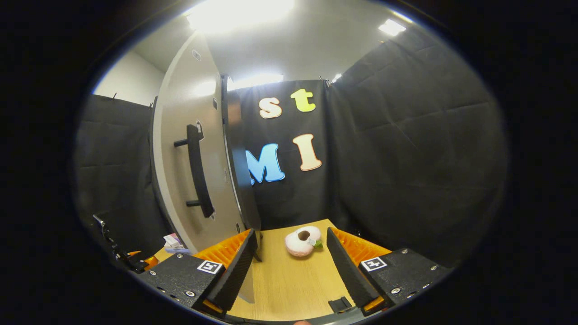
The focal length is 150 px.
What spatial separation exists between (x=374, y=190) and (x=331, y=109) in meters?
0.732

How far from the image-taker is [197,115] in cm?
22.5

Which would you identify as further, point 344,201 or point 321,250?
point 344,201

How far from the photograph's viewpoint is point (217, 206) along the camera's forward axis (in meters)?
0.267

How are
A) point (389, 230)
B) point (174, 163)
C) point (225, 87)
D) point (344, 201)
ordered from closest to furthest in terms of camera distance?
point (174, 163), point (225, 87), point (389, 230), point (344, 201)

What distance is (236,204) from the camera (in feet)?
1.428

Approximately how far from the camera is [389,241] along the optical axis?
21.38 inches

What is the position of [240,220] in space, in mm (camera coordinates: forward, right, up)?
(423, -164, -201)

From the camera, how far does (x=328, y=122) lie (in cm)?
101.6

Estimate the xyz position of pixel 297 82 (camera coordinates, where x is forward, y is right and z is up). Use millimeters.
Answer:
(1071, 65, 831)

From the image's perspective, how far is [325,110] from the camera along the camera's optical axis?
103.2cm

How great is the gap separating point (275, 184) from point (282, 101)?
729 millimetres

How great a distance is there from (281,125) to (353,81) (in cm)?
63.2

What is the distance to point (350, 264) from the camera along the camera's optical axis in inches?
2.84

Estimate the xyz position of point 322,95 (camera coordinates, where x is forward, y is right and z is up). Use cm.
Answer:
(105.3, 26.9, 66.6)

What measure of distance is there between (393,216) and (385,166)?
0.299 metres

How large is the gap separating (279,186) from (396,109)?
2.829ft

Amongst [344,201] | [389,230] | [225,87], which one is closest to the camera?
[225,87]

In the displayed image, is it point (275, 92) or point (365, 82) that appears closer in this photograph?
point (365, 82)

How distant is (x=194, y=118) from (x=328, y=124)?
37.81 inches

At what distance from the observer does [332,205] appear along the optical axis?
97.1cm

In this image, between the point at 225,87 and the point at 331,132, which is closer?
the point at 225,87

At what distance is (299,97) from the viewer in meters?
1.050
